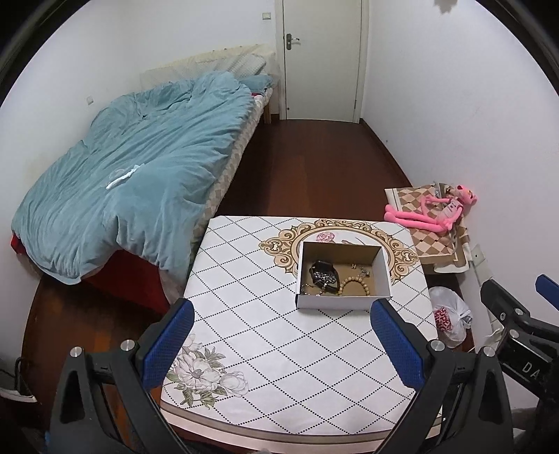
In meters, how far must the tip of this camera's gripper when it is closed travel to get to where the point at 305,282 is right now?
0.331

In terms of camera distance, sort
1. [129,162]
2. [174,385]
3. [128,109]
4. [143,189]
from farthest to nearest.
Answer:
[128,109]
[129,162]
[143,189]
[174,385]

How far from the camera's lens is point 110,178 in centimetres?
59.0

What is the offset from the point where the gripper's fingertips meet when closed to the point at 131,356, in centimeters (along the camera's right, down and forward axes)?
(-5.8, 1.2, -7.2)

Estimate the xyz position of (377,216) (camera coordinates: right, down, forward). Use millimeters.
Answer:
(579, -126, 1202)

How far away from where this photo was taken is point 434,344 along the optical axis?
0.064 metres

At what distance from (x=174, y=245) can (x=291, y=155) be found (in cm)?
142.8

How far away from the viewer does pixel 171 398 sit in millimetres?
283

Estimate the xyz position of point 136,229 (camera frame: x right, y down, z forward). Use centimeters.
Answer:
(-31.8, -1.6, 39.4)

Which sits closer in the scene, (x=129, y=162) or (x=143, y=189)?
(x=143, y=189)

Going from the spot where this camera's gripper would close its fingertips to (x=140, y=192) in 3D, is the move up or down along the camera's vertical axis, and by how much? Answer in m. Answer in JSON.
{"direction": "up", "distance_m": 0.141}

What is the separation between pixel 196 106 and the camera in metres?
1.041

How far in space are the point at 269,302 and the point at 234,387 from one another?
0.611ft

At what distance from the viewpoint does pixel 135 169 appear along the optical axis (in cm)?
46.8

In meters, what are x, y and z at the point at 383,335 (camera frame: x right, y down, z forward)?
(0.053, 0.050, 0.093)

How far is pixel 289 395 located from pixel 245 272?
0.278 metres

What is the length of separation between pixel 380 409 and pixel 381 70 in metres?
2.219

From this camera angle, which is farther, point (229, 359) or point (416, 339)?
point (229, 359)

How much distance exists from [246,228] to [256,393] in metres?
0.392

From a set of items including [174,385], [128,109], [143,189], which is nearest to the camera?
[174,385]

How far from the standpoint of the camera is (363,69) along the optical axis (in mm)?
1624

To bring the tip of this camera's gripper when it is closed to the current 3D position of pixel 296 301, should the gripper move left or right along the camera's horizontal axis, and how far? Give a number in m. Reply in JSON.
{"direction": "right", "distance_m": 0.029}

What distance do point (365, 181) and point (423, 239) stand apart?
0.756 meters

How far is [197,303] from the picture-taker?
0.421 metres

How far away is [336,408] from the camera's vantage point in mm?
281

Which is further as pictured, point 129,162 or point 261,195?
point 261,195

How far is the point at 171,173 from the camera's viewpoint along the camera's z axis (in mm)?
476
